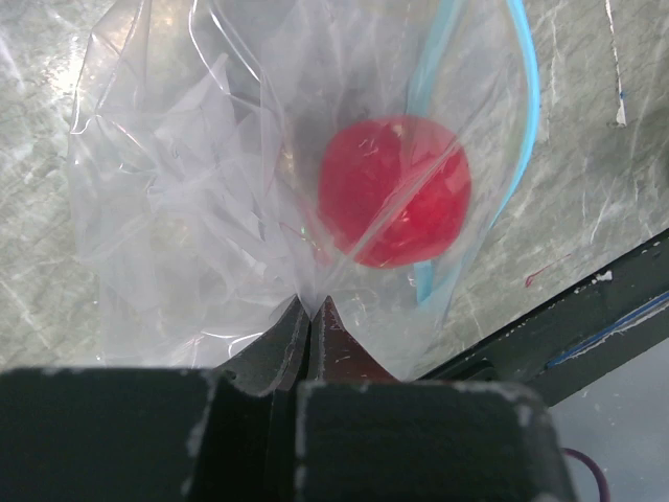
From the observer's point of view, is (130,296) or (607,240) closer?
(130,296)

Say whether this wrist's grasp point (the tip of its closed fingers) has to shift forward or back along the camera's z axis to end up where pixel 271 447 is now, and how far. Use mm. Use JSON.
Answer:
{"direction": "back", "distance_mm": 94}

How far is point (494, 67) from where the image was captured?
227 mm

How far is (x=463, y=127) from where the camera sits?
24.0cm

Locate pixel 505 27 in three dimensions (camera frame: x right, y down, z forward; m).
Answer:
(0.093, -0.122, 0.218)

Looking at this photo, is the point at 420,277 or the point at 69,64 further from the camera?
the point at 420,277

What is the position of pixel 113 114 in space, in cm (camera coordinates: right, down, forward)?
(-10.6, -6.7, 19.5)

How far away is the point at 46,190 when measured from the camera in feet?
0.67

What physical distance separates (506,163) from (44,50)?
252mm

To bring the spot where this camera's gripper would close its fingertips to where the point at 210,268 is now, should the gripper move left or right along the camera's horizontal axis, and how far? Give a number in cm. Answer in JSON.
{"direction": "left", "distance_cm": 6.5}

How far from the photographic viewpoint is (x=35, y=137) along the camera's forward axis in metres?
0.19

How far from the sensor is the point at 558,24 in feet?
0.73

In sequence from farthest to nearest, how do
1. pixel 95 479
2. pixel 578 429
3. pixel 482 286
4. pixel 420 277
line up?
pixel 578 429
pixel 482 286
pixel 420 277
pixel 95 479

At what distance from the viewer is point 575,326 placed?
1.131 ft

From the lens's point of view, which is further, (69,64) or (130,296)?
(130,296)

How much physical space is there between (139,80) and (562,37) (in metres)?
0.23

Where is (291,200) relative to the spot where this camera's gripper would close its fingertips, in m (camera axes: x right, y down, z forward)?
(-0.017, -0.047, 0.074)

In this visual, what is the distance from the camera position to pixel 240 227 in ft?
0.75

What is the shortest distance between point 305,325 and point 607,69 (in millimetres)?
253

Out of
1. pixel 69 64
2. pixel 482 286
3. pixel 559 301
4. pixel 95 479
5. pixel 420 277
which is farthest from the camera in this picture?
pixel 559 301

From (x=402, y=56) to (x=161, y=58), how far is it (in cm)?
12.0

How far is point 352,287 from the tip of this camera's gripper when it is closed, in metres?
0.12

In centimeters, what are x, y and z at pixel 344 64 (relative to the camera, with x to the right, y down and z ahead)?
(0.6, -9.7, 20.9)

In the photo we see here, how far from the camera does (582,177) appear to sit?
0.28 meters

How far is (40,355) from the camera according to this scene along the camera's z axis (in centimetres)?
24.7

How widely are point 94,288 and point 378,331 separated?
18.6 centimetres

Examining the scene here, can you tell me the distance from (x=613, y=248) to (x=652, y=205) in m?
0.04
